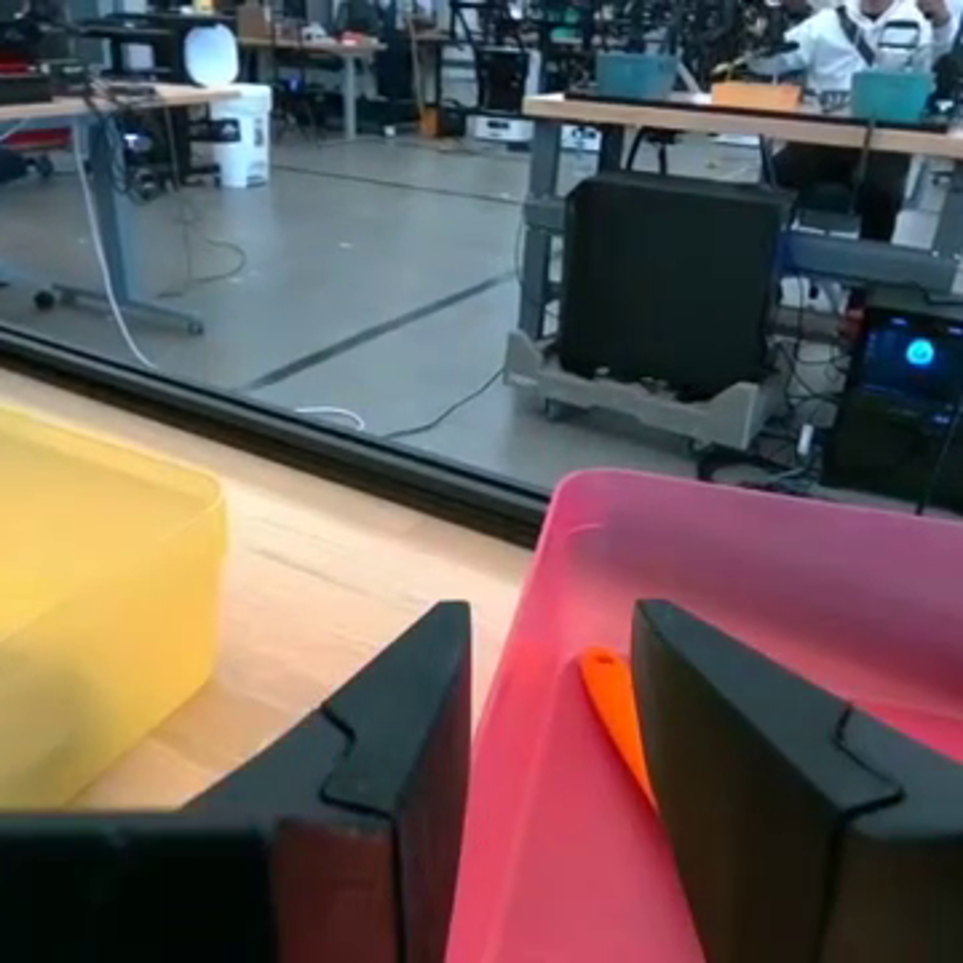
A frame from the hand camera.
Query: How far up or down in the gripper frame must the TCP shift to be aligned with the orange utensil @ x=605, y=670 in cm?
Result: 9.8 centimetres down
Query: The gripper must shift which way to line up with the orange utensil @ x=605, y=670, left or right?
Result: Right
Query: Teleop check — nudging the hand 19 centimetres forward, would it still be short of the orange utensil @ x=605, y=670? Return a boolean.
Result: False
